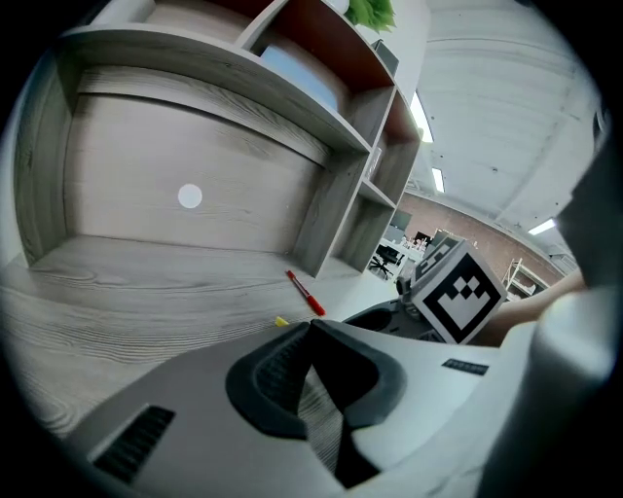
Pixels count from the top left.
Question: Taking 0.4 m as the threshold, is the spot at 189,183 beyond it from the camera?
Options: Yes | No
Answer: No

Question: I wonder if the spot at 308,201 is further away from the camera than the spot at 420,266.
Options: Yes | No
Answer: Yes

Question: How far does the spot at 344,263 lie from the point of view of this shot?
Options: 0.39 m | 1.26 m | 0.58 m | 0.85 m
Answer: 0.58 m

